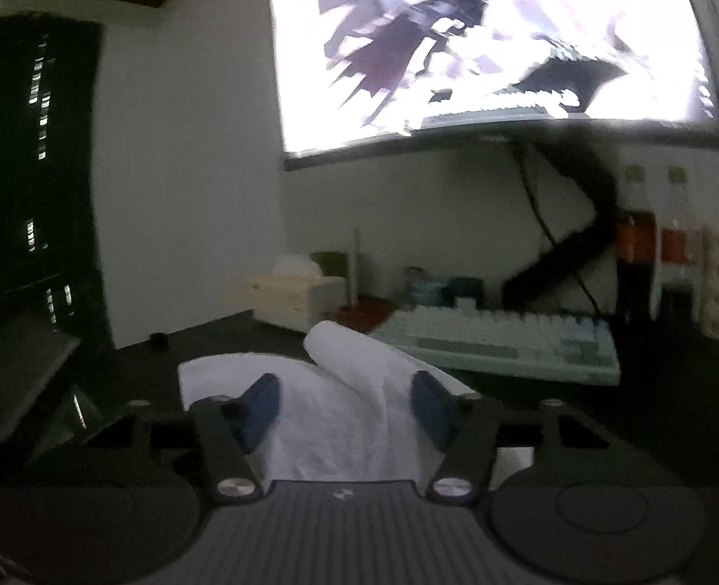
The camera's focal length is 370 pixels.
- camera-to-spot at (501, 303) distance: 0.647 meters.
- direct distance the spot at (311, 95)–the spot at (221, 204): 0.614 meters.
- 3D distance between the spot at (613, 501) and the spot at (174, 178): 1.314 meters.
